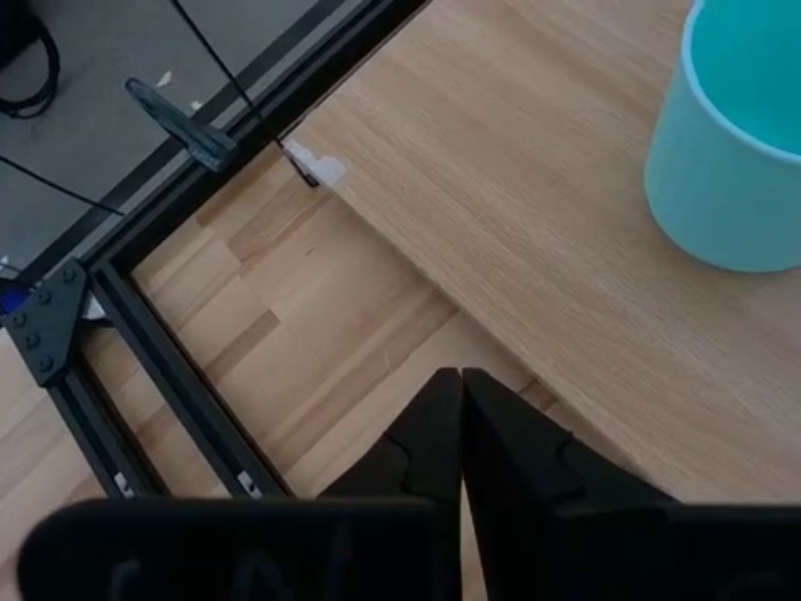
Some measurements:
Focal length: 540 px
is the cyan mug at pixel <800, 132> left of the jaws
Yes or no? no
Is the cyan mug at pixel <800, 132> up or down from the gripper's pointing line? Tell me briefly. Shift up.
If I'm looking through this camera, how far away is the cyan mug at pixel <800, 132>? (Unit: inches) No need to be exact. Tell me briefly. Close to 9in.
